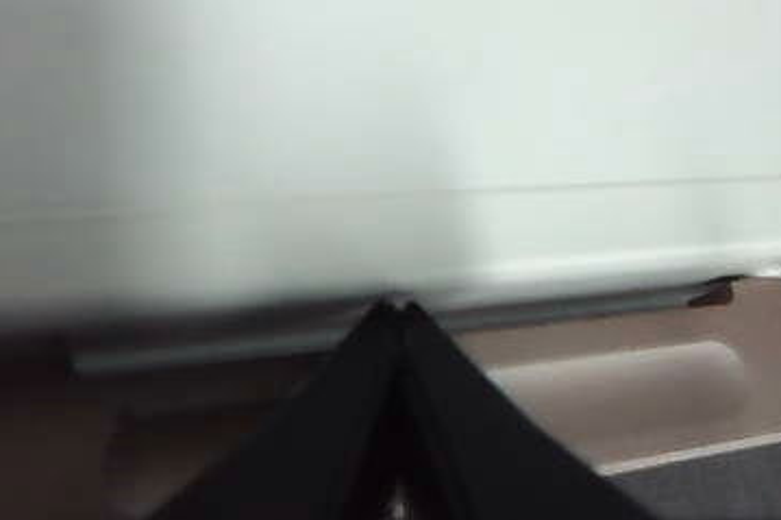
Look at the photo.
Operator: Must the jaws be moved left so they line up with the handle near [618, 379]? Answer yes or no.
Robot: No
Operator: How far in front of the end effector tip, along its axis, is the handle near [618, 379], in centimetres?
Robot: The forward offset of the handle near [618, 379] from the gripper's fingertips along the gripper's pointing direction is 2.4 cm.
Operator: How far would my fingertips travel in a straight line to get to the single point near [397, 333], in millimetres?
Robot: The Euclidean distance from the gripper fingertips to the single point near [397, 333] is 7 mm.
